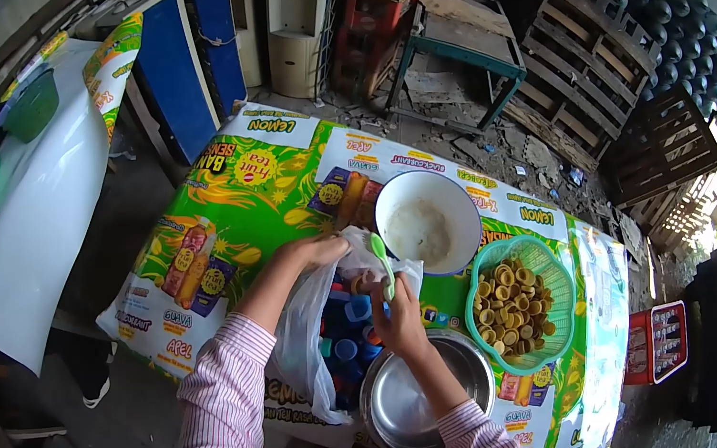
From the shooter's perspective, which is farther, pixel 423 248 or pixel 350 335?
pixel 423 248

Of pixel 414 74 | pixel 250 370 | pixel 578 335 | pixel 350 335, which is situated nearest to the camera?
pixel 250 370

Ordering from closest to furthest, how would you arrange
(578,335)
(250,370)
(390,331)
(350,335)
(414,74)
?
(250,370) < (390,331) < (350,335) < (578,335) < (414,74)

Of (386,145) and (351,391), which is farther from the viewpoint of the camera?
(386,145)

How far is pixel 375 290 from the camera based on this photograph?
387 mm

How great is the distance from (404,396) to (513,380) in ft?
0.79

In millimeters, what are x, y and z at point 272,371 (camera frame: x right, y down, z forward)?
(-150, 252, 445)

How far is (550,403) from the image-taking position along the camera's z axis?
447 millimetres

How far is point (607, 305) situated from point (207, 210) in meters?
1.03

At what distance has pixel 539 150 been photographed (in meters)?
1.85

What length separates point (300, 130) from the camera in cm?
67.6

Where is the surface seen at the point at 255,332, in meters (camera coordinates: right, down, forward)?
(-0.115, 0.119, 0.296)

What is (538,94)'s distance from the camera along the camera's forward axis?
1.74m

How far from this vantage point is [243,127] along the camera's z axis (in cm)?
66.5

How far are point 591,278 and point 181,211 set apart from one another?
1.03m

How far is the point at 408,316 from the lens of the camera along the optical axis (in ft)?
1.13

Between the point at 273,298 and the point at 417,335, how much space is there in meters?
0.19

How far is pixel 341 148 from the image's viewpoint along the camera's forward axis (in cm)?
66.2

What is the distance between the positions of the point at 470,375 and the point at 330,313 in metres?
0.28

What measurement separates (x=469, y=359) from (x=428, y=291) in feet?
0.59

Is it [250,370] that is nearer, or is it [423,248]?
[250,370]

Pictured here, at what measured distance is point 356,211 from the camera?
0.60 m

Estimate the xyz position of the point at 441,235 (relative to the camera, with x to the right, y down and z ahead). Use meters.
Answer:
(0.171, 0.024, 0.592)
